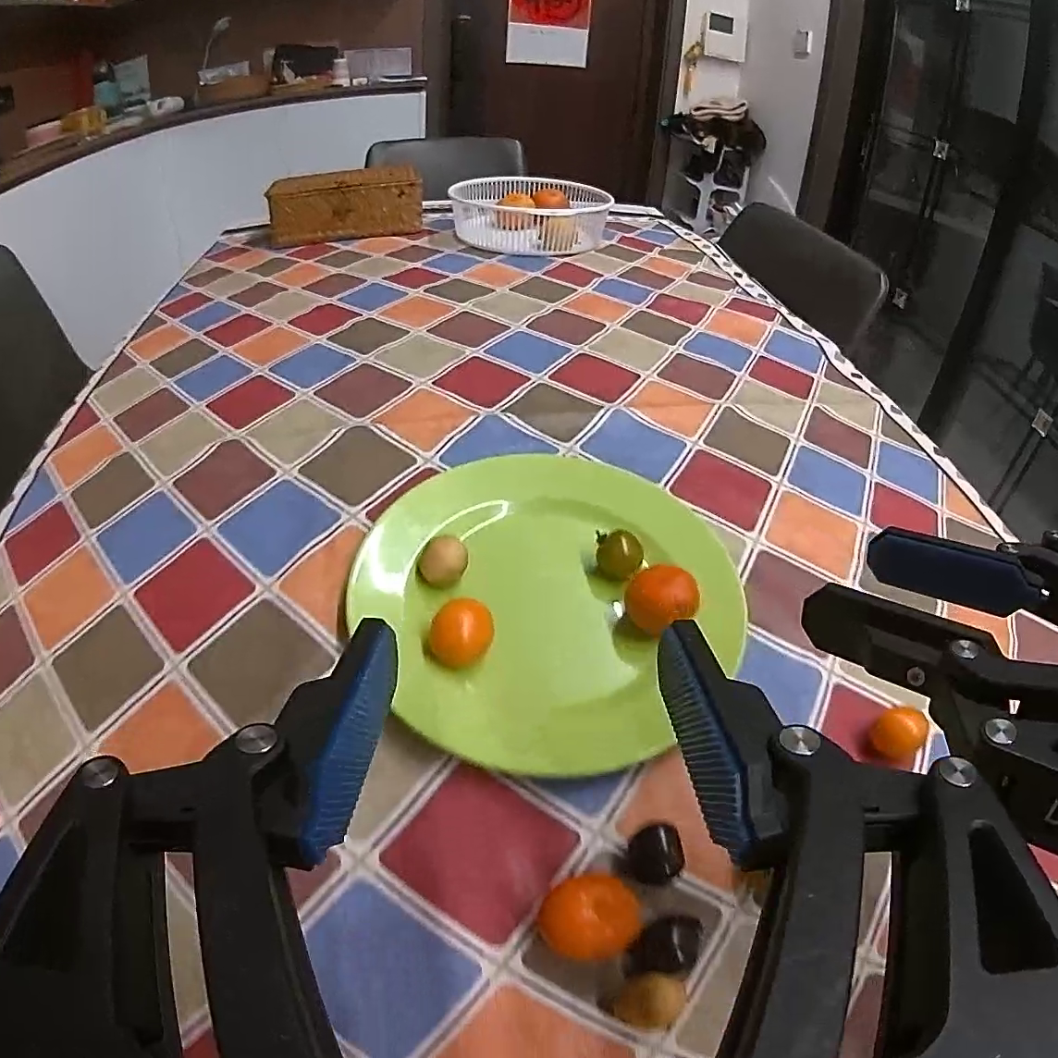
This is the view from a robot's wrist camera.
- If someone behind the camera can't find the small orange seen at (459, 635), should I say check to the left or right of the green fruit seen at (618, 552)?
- left
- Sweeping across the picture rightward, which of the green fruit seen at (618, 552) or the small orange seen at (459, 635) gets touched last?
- the green fruit
